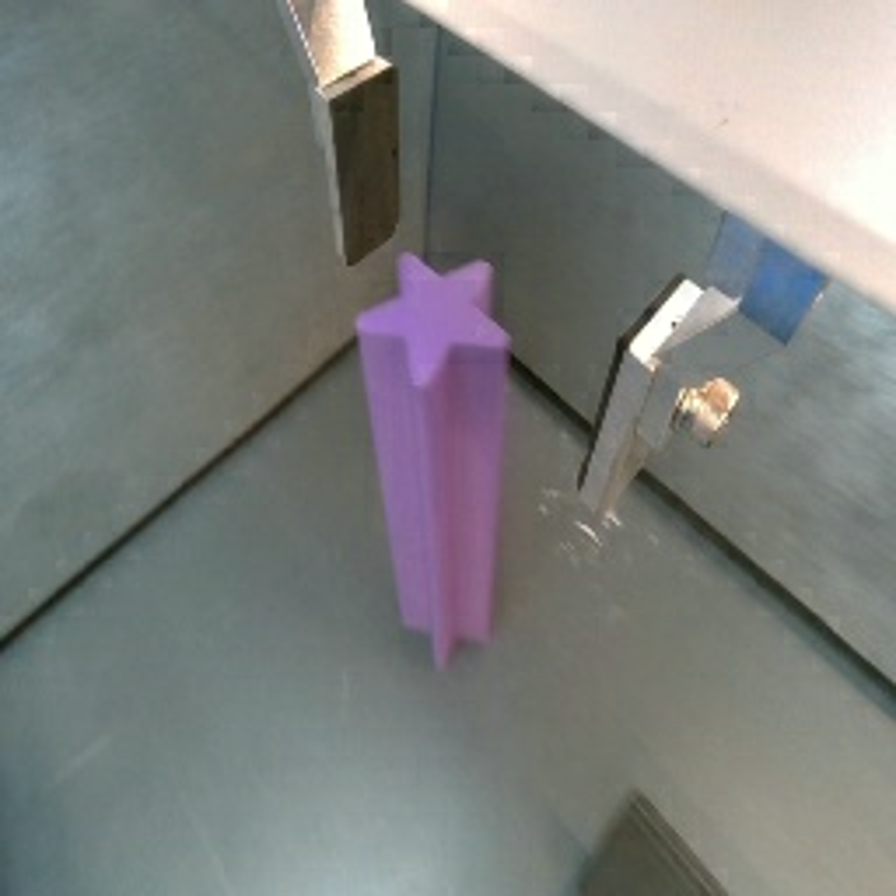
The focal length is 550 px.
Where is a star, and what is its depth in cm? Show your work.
Location: (435, 316)
Edge pixels: (384, 334), (488, 285)
Apparent size = √((488 − 384)² + (334 − 285)²) = 115 px
True size ≈ 3.4 cm
Depth = focal length × true size / apparent size = 550 × 3.4 / 115 = 16.3 cm
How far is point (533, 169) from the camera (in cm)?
34.0
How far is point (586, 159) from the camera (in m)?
0.320
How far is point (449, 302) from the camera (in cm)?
16.0
